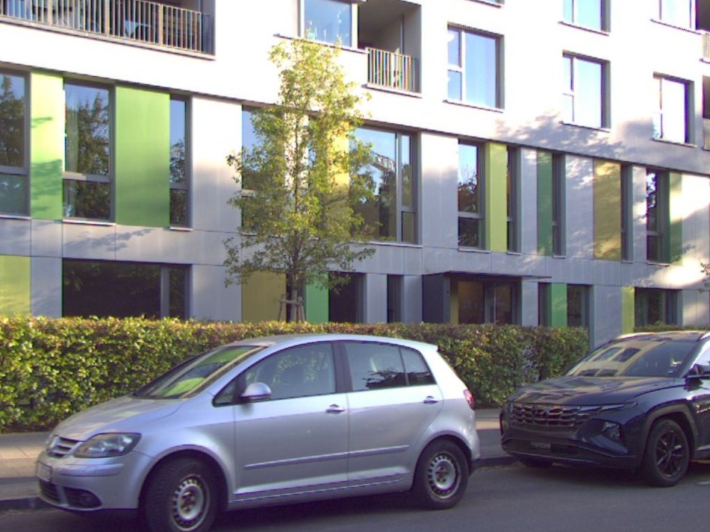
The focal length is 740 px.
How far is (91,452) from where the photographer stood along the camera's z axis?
512cm

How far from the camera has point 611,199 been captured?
24.7 metres

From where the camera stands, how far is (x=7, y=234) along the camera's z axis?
46.1 ft

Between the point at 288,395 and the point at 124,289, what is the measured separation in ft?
151

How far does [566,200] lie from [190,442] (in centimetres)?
1987

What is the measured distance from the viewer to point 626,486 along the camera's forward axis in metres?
7.86

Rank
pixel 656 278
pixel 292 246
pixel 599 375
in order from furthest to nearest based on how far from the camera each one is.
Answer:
pixel 656 278 → pixel 292 246 → pixel 599 375

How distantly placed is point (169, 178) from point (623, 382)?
13.8 m

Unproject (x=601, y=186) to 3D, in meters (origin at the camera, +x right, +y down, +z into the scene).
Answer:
(7.42, -2.27, 24.55)

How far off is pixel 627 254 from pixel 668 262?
1994 millimetres

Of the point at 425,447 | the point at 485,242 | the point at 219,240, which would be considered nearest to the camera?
the point at 425,447

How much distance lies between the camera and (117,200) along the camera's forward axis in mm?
15482

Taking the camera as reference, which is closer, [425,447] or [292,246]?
[425,447]

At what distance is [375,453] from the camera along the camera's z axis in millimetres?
6442

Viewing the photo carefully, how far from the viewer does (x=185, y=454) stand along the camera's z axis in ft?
18.5

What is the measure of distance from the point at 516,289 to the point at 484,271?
4.17 feet

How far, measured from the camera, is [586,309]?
2398cm

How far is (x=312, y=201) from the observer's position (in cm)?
1514

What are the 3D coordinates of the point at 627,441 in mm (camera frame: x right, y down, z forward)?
(2758, 1755, 8023)

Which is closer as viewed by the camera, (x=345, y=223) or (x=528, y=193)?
(x=345, y=223)

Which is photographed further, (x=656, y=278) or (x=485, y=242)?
(x=656, y=278)

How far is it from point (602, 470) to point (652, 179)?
771 inches

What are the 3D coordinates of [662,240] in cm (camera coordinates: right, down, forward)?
(986, -71, 2621)
